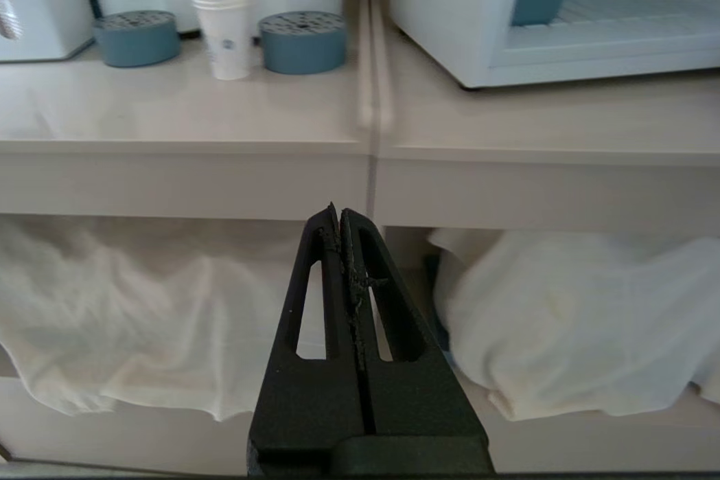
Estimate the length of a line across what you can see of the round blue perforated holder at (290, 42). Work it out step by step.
Actual span ≈ 11.1 cm
Endpoints: (261, 42), (346, 42)
Apparent span = 346 − 261 = 85 px
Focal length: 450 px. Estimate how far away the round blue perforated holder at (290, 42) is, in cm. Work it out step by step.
Depth = focal length × actual span / apparent span = 450 × 11.1 / 85 = 58.8 cm
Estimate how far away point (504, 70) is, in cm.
48.4
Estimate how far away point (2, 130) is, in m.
0.493
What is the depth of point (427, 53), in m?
0.611
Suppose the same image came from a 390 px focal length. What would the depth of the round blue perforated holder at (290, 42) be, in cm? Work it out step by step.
Depth = focal length × actual span / apparent span = 390 × 11.1 / 85 = 50.9 cm
